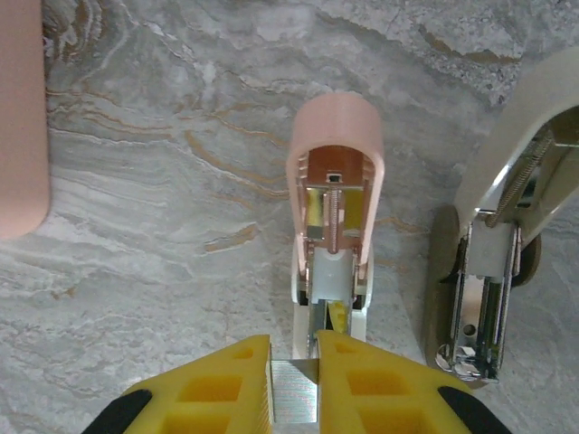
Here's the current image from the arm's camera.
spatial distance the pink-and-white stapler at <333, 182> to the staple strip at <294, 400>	56 millimetres
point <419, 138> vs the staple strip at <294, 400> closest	The staple strip at <294, 400>
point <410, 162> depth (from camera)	138 millimetres
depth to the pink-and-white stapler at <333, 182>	83 millimetres
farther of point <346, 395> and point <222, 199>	Point <222, 199>
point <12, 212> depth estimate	139 millimetres
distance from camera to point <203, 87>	150 millimetres
